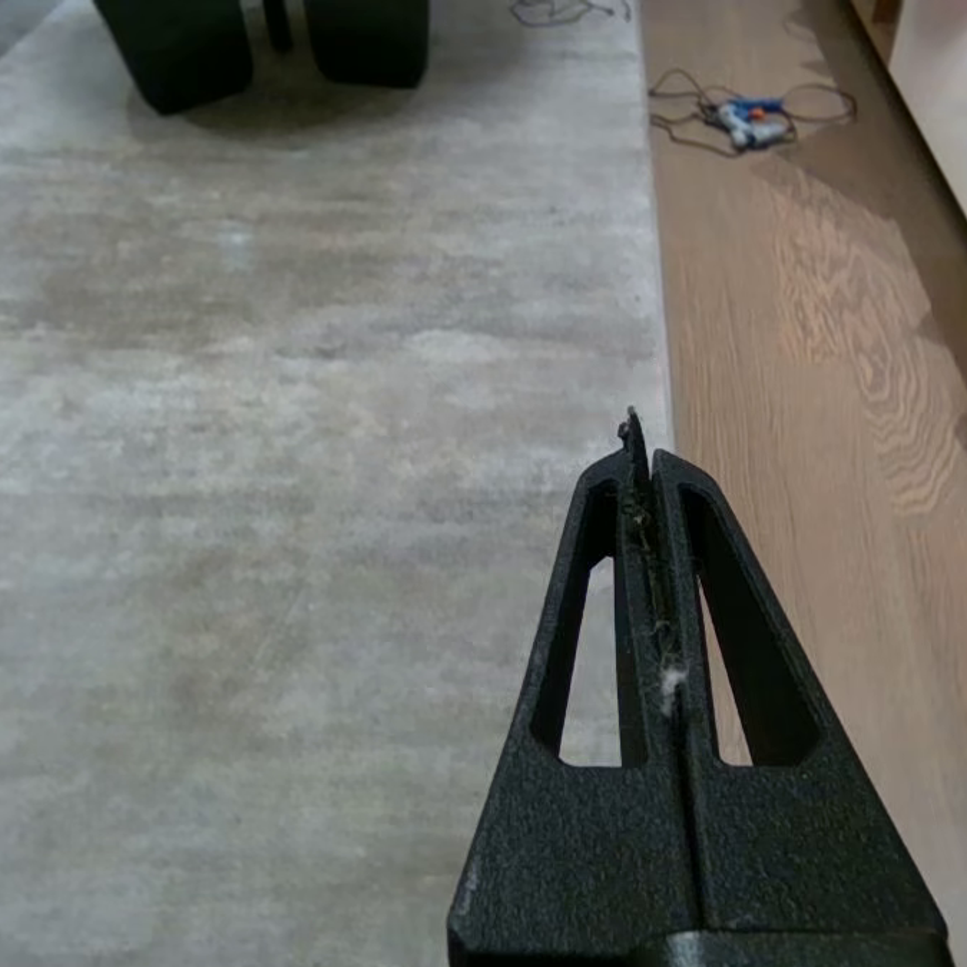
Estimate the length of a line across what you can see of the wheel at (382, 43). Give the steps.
True size ≈ 24.5 cm
Edges: (310, 43), (427, 43)
Apparent size = 427 − 310 = 117 px
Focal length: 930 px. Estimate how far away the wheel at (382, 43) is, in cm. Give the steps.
Depth = focal length × true size ÷ apparent size = 930 × 24.5 ÷ 117 = 194.7 cm
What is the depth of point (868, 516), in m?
1.15
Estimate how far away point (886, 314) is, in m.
1.43
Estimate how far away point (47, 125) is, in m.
1.81
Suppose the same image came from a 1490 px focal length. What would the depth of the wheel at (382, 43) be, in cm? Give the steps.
Depth = focal length × true size ÷ apparent size = 1490 × 24.5 ÷ 117 = 312.0 cm
